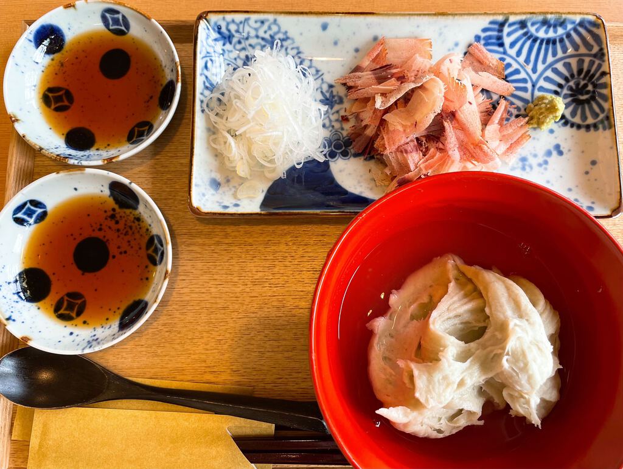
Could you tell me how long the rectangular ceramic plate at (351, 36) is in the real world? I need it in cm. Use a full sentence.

From one end to the other, the rectangular ceramic plate at (351, 36) is roughly 22.4 centimetres.

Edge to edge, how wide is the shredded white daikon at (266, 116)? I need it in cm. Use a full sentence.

A gripper closing on the shredded white daikon at (266, 116) needs an opening of about 6.4 centimetres.

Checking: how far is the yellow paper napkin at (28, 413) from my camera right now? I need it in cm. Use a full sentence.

Along the camera's viewing axis, the yellow paper napkin at (28, 413) is 29.4 centimetres out.

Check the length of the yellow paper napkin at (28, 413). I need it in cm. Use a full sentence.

The longest measurement of the yellow paper napkin at (28, 413) is around 12.2 centimetres.

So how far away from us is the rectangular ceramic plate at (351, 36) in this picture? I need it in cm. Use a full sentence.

The range from the camera to the rectangular ceramic plate at (351, 36) is 32.3 centimetres.

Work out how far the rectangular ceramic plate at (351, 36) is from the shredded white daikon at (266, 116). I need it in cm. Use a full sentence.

The rectangular ceramic plate at (351, 36) and the shredded white daikon at (266, 116) are 6.5 centimetres apart.

